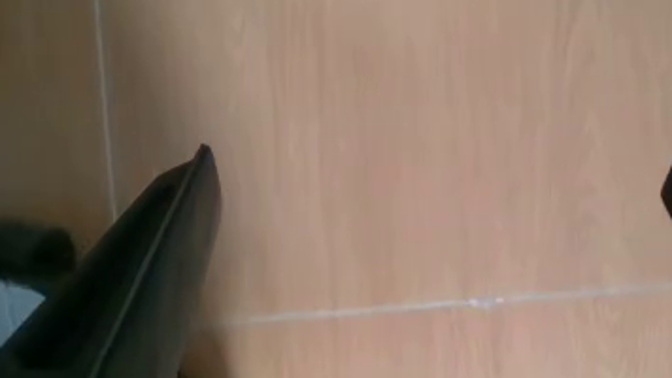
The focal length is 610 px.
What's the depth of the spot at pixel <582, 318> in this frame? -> It's about 26.9 inches away.
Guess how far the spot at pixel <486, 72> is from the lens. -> 26.9 inches or so.
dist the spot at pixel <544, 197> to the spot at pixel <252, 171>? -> ~13.2 inches
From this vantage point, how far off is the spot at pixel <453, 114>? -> Estimated at 27.0 inches.
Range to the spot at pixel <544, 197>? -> Roughly 26.9 inches.
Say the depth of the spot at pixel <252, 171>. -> I'd estimate 27.6 inches.
